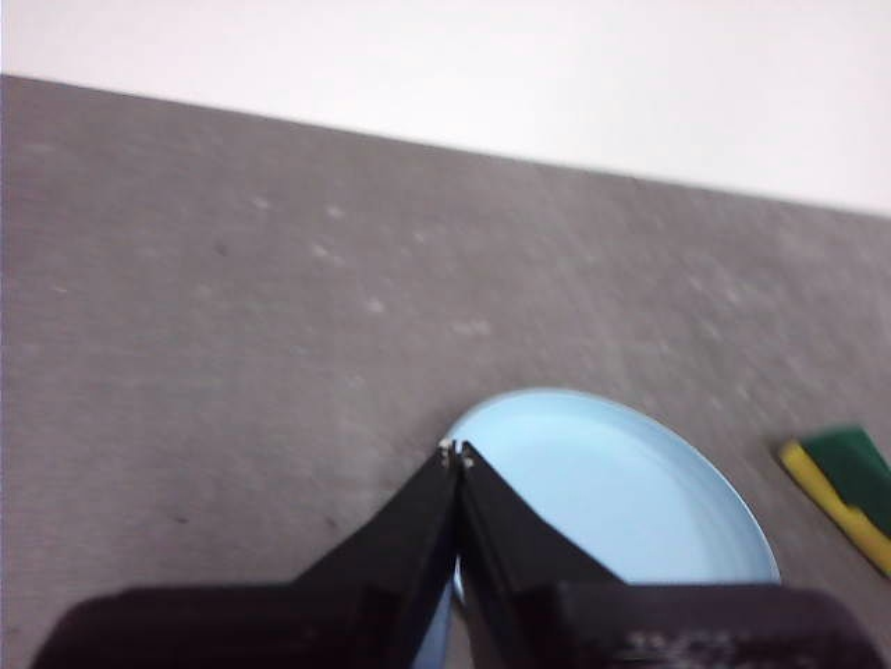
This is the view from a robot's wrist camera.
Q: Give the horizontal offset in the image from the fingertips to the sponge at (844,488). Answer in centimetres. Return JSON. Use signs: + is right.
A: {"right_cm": 26.4}
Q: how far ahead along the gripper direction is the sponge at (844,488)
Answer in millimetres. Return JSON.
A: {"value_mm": 253}
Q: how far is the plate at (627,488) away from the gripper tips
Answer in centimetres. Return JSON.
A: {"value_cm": 29.8}
